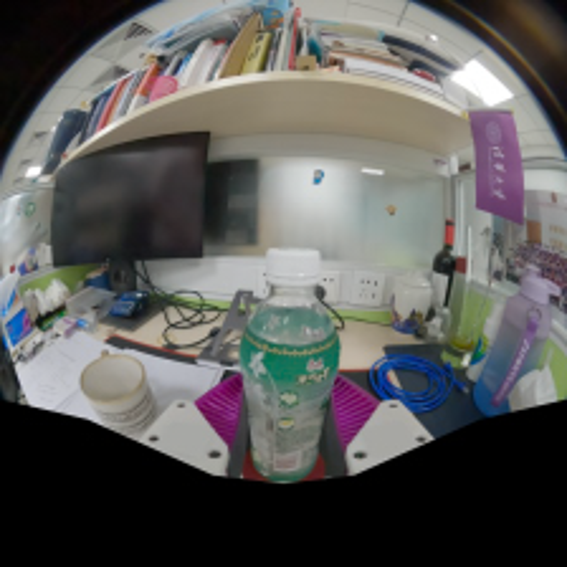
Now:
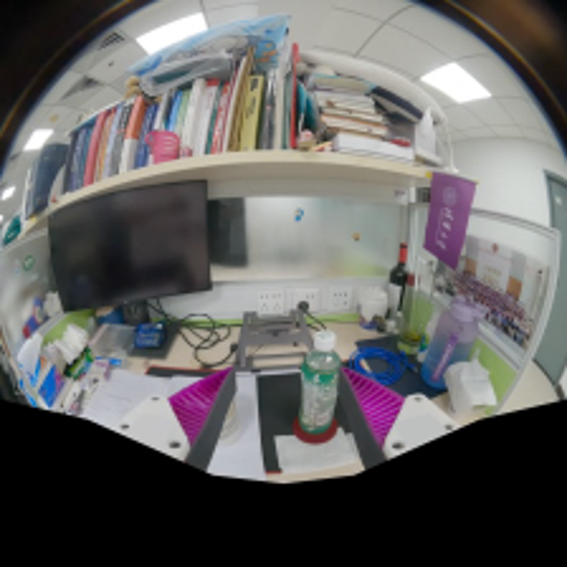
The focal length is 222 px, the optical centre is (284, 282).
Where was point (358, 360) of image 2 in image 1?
[384, 371]
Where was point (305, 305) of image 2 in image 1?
[320, 291]
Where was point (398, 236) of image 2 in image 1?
[443, 213]
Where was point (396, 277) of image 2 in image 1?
[441, 264]
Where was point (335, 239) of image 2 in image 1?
[364, 209]
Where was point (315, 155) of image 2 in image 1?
[317, 73]
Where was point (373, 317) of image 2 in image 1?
[410, 314]
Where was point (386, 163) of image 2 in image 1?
[409, 90]
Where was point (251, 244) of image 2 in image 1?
[259, 208]
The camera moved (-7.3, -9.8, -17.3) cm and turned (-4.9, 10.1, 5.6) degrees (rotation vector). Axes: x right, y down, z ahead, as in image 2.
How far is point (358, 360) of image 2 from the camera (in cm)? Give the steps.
In image 1: (384, 371)
Lens distortion: too large to triangulate
Depth by eye ~ 53.3 cm
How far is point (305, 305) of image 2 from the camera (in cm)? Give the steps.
In image 1: (320, 291)
Lens distortion: small
Corrected for the turn = (320, 291) rotated by (4.9, -10.1, -5.6) degrees = (280, 270)
Disparity in y = 270 - 305 = -35 px
Pixels from centre = 270 - 282 = -12 px
Depth = (focal length * move down - pixels from centre * move ahead) / disparity = (222 * (-9.8) - (-12) * (-17.3)) / (-35) = (-2175.6 - 207.6) / (-35) = -2383.2 / (-35) = 68.1 cm
